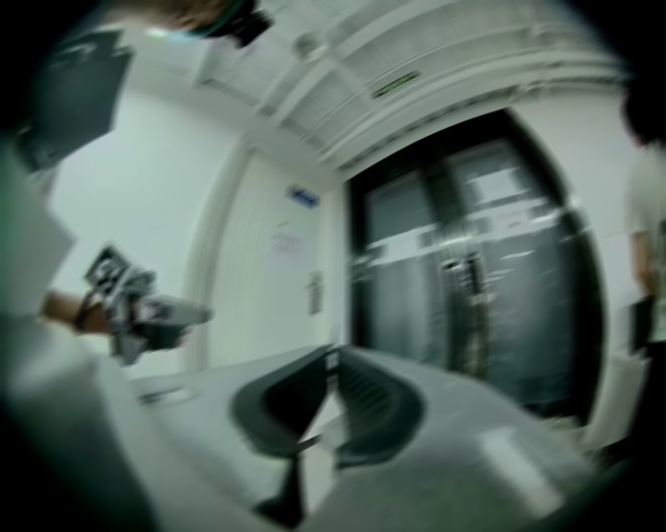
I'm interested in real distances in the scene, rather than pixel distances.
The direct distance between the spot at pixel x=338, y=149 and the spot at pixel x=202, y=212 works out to one hundred thirty-six centimetres.
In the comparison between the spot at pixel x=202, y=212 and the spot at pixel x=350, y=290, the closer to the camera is the spot at pixel x=202, y=212.
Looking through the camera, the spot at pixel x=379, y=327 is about one hundred twenty-six centimetres away.
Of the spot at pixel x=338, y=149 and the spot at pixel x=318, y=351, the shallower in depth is the spot at pixel x=318, y=351.
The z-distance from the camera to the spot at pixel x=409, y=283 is one hundred sixteen centimetres.
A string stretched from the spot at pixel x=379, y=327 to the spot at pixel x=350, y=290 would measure forty-two centimetres.
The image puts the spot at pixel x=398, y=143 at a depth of one hundred thirty-three centimetres.
